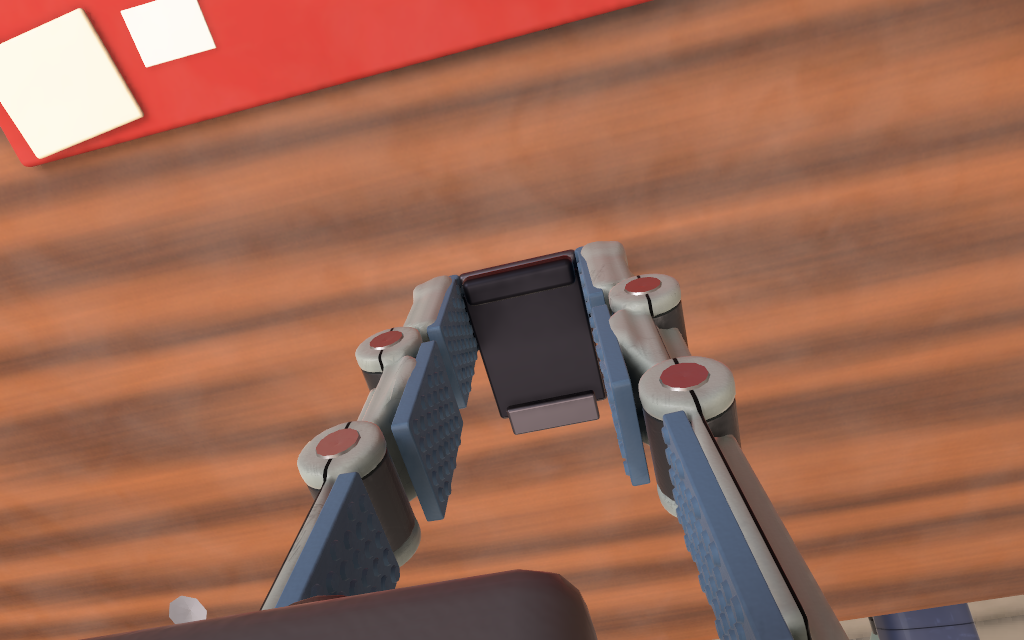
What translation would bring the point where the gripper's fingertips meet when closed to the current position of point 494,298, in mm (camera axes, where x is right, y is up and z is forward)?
(-8, 9, 10)

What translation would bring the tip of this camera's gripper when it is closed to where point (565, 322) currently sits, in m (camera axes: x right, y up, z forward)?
(0.012, 0.002, 0.015)

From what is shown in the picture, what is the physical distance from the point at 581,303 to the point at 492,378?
36mm

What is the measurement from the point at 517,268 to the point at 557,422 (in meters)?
0.051

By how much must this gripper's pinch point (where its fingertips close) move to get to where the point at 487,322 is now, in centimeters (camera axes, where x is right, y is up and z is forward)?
(-1.0, 0.2, 1.6)

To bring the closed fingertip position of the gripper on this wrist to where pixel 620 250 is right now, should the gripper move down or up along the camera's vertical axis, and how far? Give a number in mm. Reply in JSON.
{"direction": "up", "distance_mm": 21}

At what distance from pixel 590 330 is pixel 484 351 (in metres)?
0.031

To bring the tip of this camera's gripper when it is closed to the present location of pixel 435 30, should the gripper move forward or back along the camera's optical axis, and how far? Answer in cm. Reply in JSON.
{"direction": "forward", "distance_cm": 11.9}

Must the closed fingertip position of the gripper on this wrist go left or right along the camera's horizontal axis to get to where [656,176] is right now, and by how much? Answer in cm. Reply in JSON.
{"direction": "right", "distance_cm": 6.7}

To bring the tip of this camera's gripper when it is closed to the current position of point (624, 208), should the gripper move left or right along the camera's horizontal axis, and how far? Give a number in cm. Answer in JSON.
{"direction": "right", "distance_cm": 5.3}

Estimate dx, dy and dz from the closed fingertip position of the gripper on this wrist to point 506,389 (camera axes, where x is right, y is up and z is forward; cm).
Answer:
(-0.5, -1.8, 2.7)

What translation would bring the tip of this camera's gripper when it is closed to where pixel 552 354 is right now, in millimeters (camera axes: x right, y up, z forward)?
(8, -7, 20)

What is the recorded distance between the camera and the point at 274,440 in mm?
398

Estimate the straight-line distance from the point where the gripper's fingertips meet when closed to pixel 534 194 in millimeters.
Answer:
170

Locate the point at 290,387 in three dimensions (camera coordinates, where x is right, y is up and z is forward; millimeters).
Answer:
(-128, -39, 382)

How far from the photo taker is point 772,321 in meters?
0.356

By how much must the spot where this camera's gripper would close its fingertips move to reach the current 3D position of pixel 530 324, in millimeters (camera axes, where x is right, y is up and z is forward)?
(2, 2, 16)

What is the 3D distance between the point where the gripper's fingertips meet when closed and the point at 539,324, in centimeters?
1.6

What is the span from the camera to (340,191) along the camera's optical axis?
1.085 feet

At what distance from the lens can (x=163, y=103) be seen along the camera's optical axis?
12.11 inches
